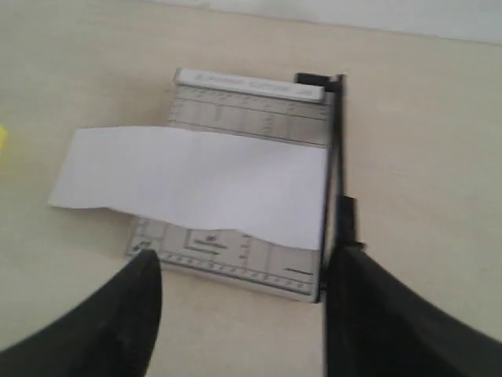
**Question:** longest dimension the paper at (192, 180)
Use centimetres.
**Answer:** Looks like 29.1 cm.

